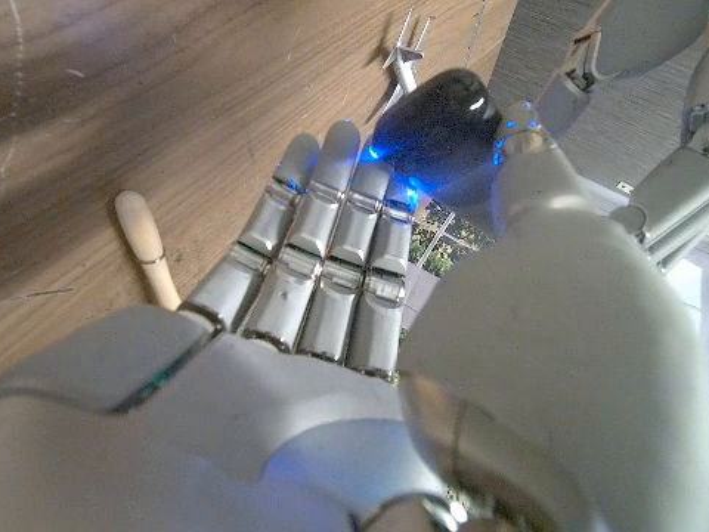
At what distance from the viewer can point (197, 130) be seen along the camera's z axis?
0.759 feet

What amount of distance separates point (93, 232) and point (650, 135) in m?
2.277

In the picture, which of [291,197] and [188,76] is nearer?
[291,197]

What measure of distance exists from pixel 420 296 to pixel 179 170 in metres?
0.586

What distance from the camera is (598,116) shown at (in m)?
1.700

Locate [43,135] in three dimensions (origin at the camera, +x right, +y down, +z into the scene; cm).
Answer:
(-14.8, -5.7, 16.8)

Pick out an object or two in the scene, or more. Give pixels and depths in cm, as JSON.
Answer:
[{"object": "wooden handle", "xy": [146, 250], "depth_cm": 22.4}, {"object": "small silvery toy airplane", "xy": [405, 58], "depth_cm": 35.7}]

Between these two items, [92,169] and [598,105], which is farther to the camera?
[598,105]

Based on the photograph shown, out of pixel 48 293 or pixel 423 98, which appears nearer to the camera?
pixel 423 98

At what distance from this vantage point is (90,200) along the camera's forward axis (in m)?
0.199

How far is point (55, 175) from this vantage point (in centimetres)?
17.9

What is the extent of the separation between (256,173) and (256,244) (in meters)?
0.205

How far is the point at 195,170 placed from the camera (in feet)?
0.805

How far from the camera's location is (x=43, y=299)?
8.00 inches

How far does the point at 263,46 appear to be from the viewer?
24.3cm

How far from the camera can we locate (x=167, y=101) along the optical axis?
0.678 ft

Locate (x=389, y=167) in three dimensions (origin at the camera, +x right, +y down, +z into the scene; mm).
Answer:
(14, -36, 134)

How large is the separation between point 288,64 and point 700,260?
107.2 centimetres
